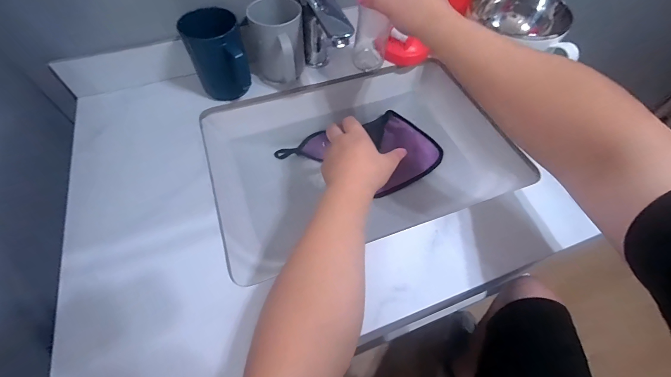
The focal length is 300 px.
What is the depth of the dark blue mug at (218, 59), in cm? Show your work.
Edges: (199, 8), (235, 99)
Real size ≈ 15.1 cm
Apparent size = sqrt((235 - 199)^2 + (99 - 8)^2) = 98 px
Depth = focal length * real size / apparent size = 300 * 15.1 / 98 = 46.2 cm
